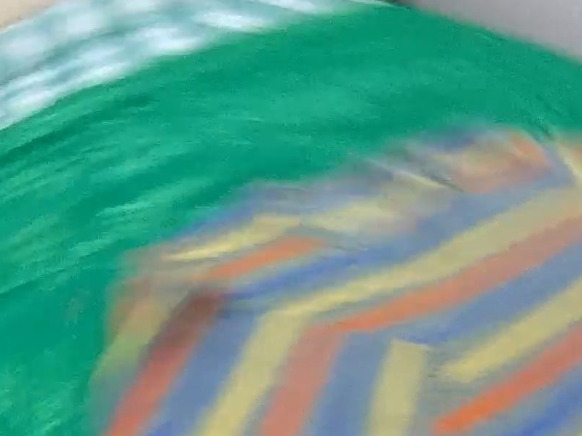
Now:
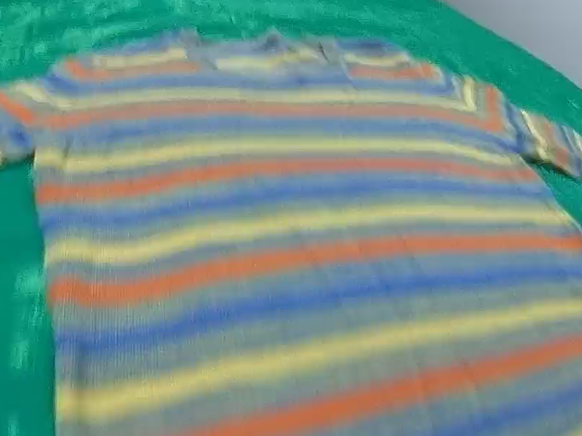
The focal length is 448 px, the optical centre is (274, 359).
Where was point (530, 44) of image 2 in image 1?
[545, 31]
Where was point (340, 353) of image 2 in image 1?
out of view
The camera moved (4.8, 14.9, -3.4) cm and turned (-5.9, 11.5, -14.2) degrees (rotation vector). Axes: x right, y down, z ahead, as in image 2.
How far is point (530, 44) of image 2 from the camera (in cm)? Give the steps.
Match in image 1: (545, 31)
Lens distortion: too large to triangulate
Depth ~ 109.1 cm
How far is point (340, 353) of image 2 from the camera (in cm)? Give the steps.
Match in image 1: out of view, so can't triangulate
Depth ~ 20.8 cm
